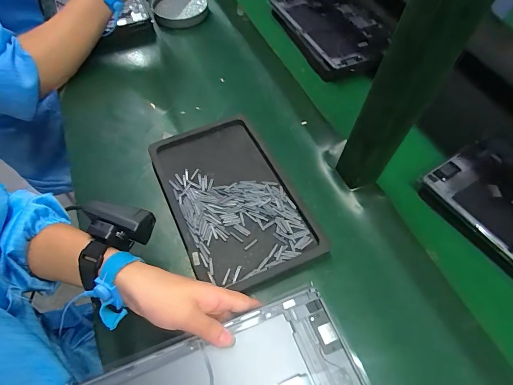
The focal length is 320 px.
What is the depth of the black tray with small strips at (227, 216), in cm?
42.5
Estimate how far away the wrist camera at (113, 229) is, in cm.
33.0
